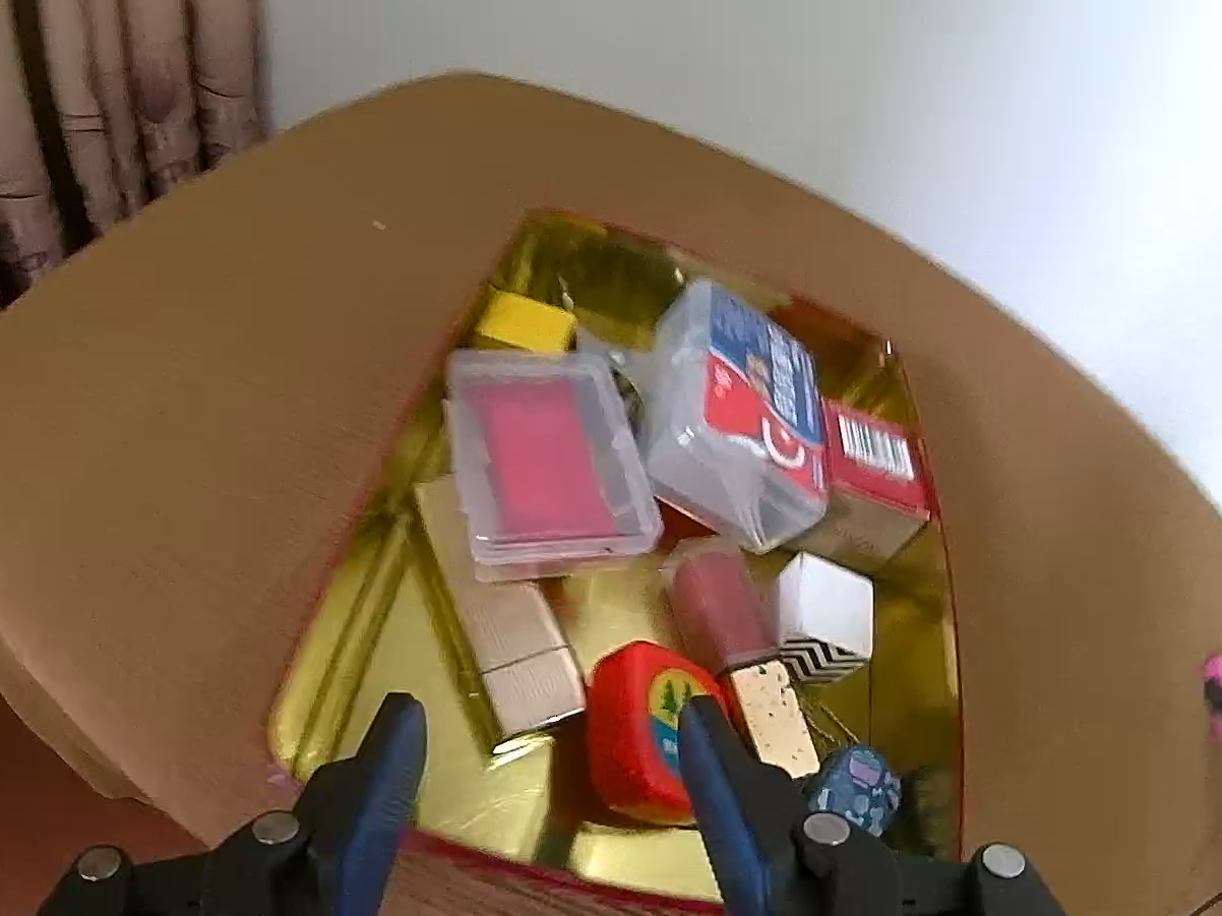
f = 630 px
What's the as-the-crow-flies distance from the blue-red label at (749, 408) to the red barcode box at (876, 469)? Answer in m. 0.063
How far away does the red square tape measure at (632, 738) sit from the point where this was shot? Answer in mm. 161
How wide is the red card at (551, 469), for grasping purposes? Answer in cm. 3.3
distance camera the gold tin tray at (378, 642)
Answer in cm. 19.7
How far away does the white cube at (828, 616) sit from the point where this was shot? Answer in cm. 20.1
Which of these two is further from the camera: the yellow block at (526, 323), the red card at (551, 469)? yellow block
